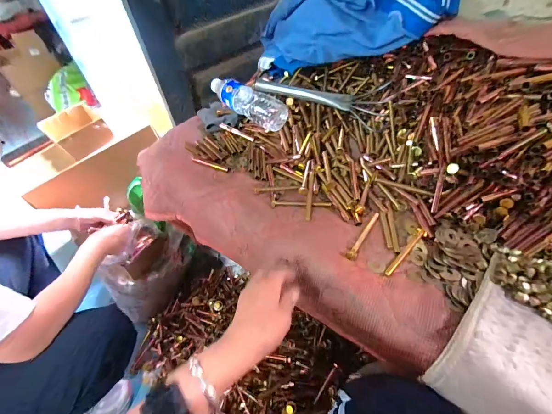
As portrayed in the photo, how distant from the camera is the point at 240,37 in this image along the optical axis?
776 mm

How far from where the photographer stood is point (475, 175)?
41.0cm

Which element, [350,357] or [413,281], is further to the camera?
[350,357]

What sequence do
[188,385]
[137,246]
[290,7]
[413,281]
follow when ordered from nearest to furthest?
1. [188,385]
2. [413,281]
3. [290,7]
4. [137,246]

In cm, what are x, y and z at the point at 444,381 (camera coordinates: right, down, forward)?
(18.6, 19.2, 29.1)

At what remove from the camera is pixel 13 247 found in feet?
2.08

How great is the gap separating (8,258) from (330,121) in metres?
0.82

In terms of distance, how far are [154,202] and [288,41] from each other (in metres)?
0.50

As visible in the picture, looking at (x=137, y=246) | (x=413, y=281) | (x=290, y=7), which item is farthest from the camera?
(x=137, y=246)

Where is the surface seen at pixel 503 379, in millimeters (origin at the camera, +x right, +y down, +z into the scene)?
(230, 175, 268)

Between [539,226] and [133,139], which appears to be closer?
[539,226]

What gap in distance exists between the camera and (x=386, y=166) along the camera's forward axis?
506 millimetres

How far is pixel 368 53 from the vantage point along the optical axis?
1.819ft

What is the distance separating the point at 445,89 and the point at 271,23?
46.3 centimetres

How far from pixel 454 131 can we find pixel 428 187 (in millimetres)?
99

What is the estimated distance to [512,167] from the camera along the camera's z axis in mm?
385

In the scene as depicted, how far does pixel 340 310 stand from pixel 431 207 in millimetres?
227

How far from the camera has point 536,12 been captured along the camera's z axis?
1.517ft

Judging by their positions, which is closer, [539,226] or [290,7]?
[539,226]

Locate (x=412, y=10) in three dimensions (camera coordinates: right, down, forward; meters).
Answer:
(0.254, -0.368, 0.494)

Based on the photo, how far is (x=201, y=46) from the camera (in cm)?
72.9

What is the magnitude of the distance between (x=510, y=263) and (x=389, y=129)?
289 millimetres

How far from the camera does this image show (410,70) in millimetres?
574
